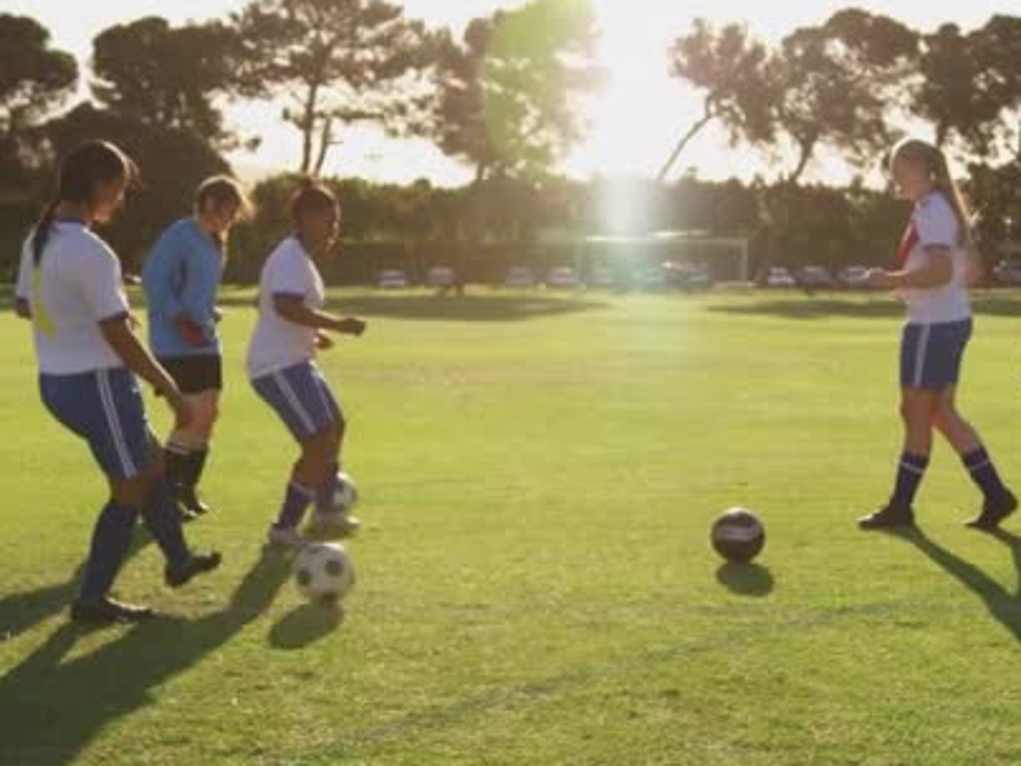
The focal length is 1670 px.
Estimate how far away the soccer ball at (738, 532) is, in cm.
835.2
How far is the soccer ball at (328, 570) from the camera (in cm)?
735.5
